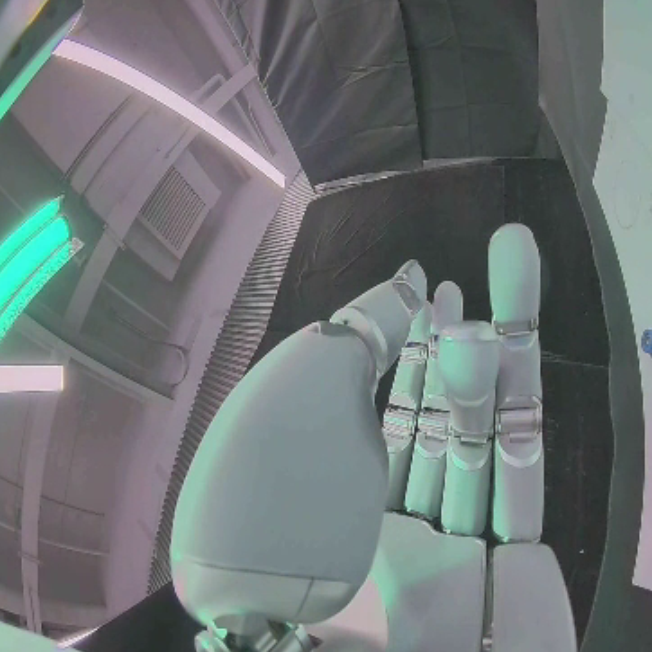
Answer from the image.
3D distance between the point at [328, 211] and the point at [283, 281] (metres): 0.39
which nearer the point at [157, 503] or the point at [164, 177]: point at [157, 503]
farther from viewpoint the point at [328, 211] vs the point at [242, 263]: point at [242, 263]
the point at [150, 407] distance from lens (metres): 1.26
farther item, the point at [267, 244] vs the point at [283, 281]: point at [267, 244]
